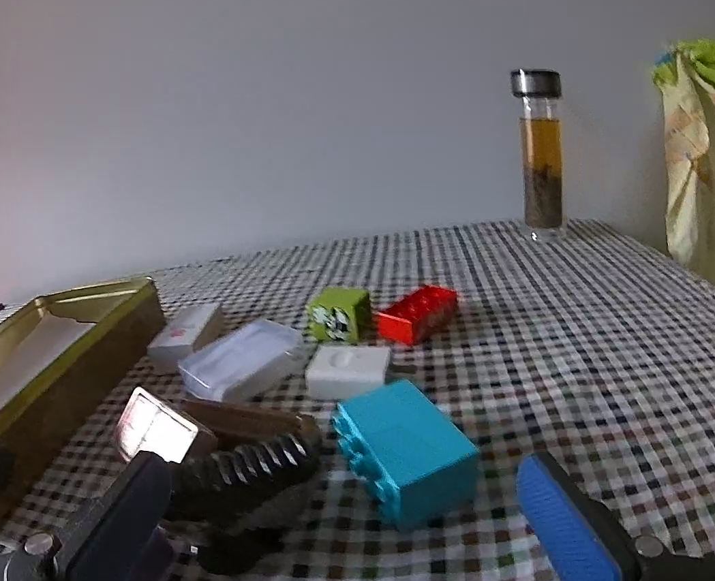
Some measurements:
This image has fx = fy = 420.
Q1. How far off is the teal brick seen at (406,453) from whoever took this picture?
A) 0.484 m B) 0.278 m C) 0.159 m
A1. C) 0.159 m

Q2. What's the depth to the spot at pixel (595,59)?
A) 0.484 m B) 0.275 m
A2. A) 0.484 m

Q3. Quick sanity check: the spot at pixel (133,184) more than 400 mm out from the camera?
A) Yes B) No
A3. A) Yes

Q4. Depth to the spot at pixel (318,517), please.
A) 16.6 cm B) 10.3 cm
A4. A) 16.6 cm

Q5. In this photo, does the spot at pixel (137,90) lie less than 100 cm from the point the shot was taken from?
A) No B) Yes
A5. B) Yes

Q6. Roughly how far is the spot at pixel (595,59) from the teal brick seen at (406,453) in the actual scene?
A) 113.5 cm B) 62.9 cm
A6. B) 62.9 cm

